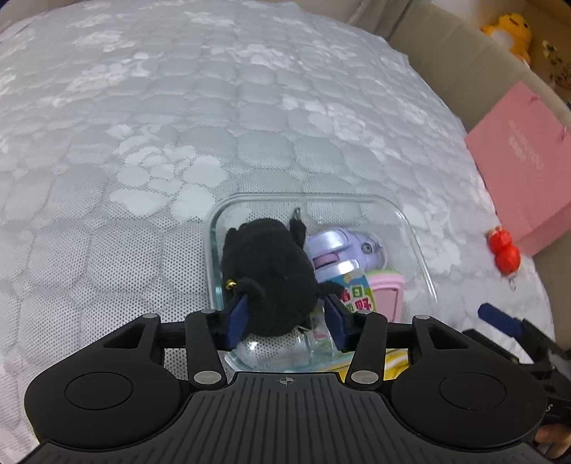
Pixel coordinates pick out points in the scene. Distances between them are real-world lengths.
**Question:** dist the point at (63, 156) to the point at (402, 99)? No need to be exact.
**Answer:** Taking depth into account, the point at (63, 156) and the point at (402, 99) are 27 in apart.

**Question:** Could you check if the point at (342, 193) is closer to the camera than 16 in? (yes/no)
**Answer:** yes

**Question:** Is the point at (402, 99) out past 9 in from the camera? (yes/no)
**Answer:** yes

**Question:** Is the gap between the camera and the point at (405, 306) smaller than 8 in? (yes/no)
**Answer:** no

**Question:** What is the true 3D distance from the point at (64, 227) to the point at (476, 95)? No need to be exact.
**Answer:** The distance from the point at (64, 227) to the point at (476, 95) is 41 in.

